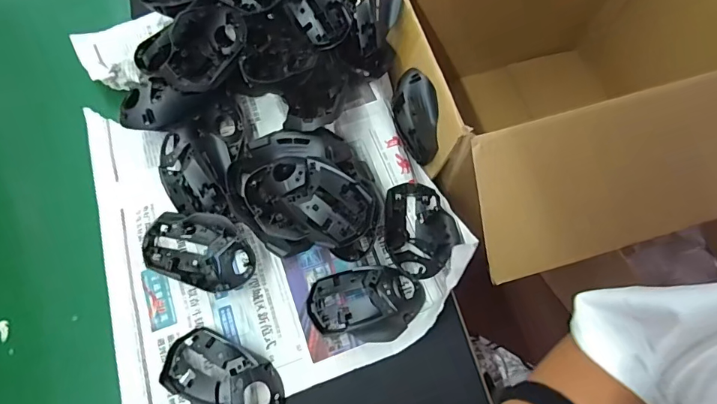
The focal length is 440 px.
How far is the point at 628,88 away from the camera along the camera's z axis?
2.994 feet

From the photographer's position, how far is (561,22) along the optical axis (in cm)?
90.5

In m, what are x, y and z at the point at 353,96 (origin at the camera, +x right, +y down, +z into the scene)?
(-0.006, -0.133, 0.557)

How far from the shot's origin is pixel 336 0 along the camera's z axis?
0.532 meters

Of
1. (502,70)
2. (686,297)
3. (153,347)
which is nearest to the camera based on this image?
(686,297)

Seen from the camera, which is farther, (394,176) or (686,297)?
(394,176)

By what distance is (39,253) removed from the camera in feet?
1.616

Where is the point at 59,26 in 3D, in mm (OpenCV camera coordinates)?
(-409, -240, 604)

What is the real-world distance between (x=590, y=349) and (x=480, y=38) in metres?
0.807

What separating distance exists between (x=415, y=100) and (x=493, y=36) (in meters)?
0.571

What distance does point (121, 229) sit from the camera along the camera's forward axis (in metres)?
0.491

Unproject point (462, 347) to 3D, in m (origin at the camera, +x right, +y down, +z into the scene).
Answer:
(0.105, 0.147, 0.448)

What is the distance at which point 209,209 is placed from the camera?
0.466 metres

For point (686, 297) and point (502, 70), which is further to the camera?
point (502, 70)

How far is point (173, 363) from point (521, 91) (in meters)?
0.836

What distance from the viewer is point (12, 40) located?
23.64 inches

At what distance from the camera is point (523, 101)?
940 millimetres

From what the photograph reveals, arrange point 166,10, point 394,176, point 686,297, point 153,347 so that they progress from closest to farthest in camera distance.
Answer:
1. point 686,297
2. point 153,347
3. point 394,176
4. point 166,10

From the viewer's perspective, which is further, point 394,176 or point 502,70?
point 502,70

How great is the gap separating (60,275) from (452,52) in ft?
2.834

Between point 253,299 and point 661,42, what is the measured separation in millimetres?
841

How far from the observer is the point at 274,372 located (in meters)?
0.428

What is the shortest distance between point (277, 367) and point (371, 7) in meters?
0.412
